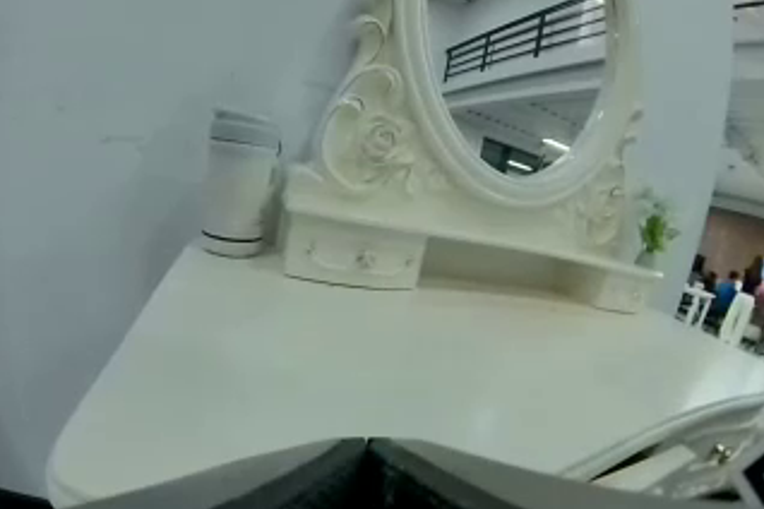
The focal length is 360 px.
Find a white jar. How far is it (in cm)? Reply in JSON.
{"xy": [239, 181], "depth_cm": 43.2}
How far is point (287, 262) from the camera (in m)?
0.423
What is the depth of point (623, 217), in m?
0.686
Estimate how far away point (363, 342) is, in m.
0.308
